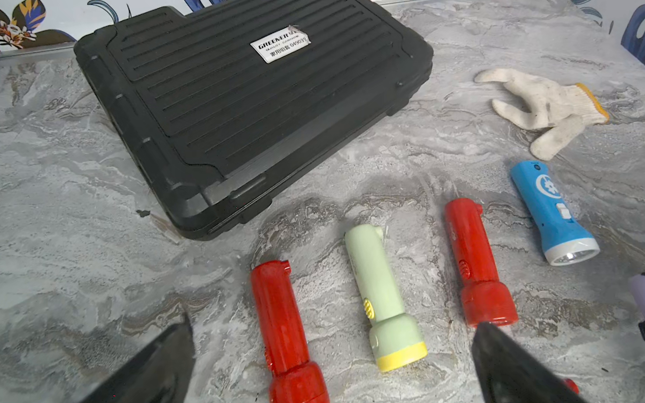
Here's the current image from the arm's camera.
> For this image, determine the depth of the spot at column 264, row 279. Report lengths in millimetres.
280
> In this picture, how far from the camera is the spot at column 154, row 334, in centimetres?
29.1
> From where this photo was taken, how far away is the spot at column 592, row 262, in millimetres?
335
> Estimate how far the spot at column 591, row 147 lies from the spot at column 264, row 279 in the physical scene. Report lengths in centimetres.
48.1
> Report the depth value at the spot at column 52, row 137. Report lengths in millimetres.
372
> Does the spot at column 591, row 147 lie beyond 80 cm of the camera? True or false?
False.
